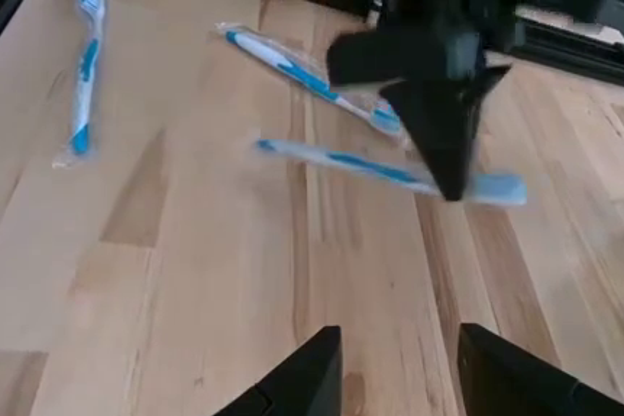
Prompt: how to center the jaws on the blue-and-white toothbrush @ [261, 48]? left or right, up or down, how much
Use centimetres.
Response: left: 10 centimetres, up: 9 centimetres

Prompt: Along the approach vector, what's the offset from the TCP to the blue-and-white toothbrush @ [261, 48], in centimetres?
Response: 37 centimetres

